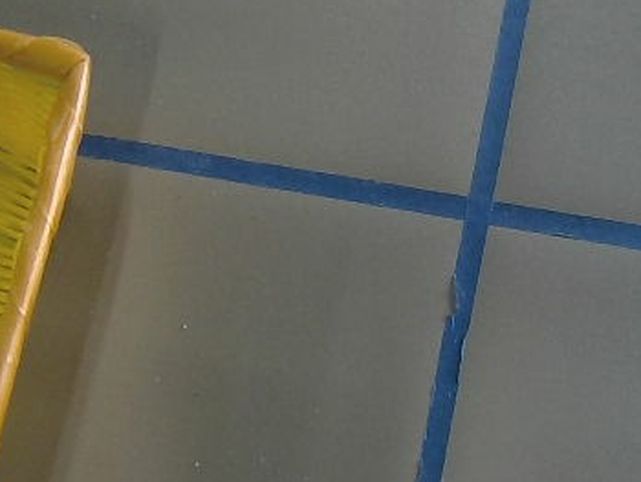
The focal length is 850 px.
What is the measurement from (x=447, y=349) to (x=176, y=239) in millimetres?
124

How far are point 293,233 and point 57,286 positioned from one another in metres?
0.104

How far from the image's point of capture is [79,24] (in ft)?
1.280

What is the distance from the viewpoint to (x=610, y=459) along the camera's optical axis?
1.080ft

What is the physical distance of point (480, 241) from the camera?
13.77 inches

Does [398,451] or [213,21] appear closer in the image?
[398,451]

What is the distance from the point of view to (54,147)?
315mm

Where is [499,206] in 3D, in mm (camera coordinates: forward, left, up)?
(351, -75, 15)

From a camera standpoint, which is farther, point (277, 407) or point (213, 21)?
point (213, 21)

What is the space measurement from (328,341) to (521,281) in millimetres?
84

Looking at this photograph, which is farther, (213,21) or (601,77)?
(213,21)

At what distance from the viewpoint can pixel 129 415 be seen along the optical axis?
362 mm

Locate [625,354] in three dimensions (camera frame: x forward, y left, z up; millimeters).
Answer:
(334, -124, -46)

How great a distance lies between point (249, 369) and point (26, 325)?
0.091 m

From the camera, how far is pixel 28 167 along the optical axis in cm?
37.4

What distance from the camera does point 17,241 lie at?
1.227 feet

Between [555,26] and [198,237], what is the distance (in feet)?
0.576

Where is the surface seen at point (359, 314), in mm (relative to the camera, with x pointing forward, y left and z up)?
(353, -17, -31)

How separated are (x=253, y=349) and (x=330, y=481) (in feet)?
0.209

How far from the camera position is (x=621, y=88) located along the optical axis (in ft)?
1.142

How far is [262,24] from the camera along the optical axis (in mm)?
377
